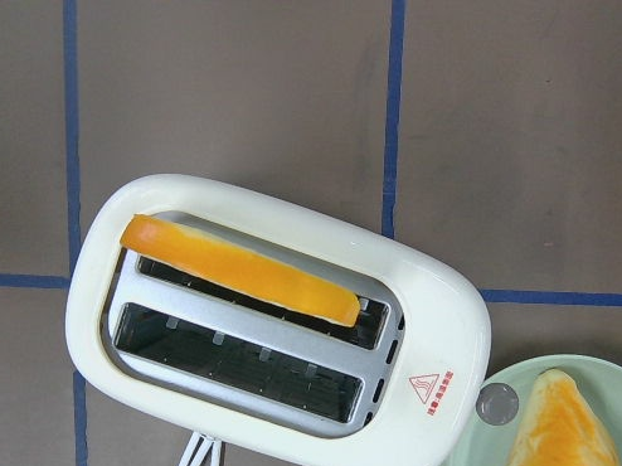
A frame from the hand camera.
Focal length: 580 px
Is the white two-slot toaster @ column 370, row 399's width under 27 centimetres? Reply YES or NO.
YES
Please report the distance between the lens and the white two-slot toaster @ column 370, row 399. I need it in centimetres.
31.0
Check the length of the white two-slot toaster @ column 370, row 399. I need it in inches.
8.6
